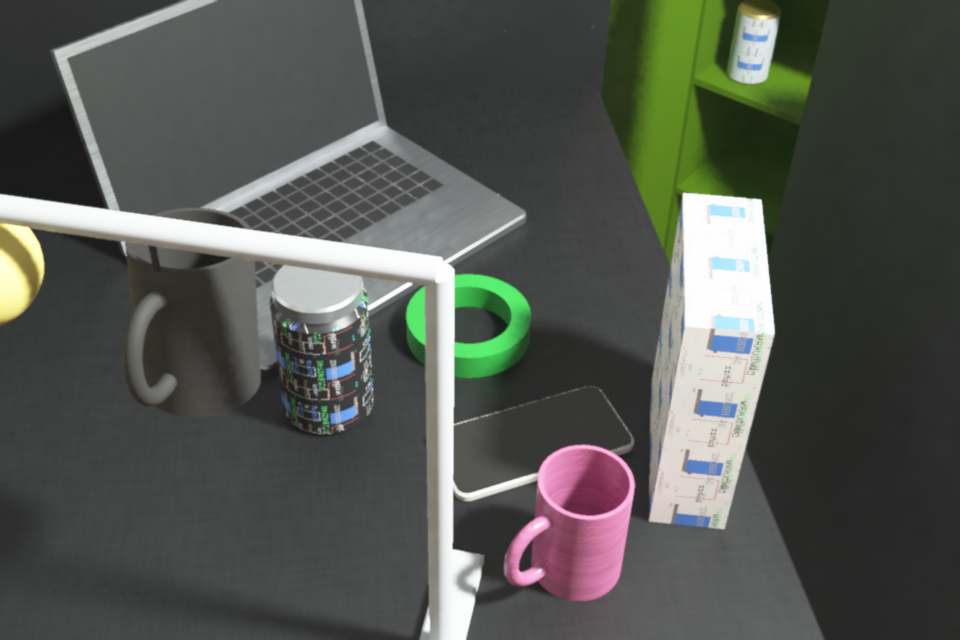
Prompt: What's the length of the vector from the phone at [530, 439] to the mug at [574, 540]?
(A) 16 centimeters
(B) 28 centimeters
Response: A

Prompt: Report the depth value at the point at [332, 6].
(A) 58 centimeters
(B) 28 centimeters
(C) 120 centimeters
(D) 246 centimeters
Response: C

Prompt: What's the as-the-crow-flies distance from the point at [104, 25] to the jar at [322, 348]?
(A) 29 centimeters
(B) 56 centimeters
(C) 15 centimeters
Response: B

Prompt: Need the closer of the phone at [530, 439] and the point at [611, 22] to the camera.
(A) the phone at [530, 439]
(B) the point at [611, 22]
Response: A

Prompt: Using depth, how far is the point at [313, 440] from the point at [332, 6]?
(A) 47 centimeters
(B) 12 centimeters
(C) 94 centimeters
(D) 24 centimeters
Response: A

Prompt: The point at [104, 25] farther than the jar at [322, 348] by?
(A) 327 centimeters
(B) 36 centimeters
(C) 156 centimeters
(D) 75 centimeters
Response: B

